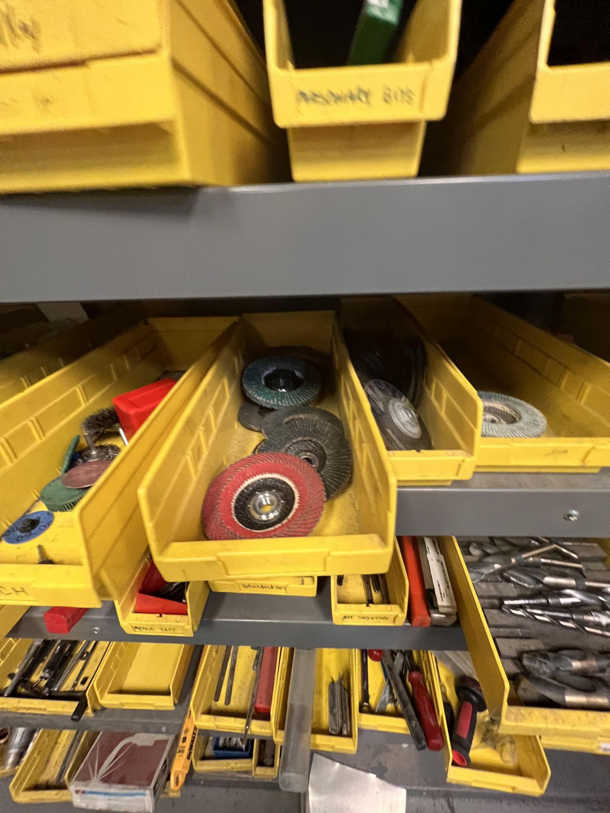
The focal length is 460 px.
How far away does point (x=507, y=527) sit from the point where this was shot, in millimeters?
403 millimeters.
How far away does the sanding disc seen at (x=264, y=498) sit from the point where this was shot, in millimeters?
437 millimeters.
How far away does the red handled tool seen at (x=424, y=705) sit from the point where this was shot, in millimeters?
643 millimeters.
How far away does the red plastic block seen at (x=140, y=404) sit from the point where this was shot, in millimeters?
529 millimeters.
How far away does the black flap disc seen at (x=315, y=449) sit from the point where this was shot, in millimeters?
499 millimeters.
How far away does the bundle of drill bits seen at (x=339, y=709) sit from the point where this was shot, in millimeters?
669 millimeters.
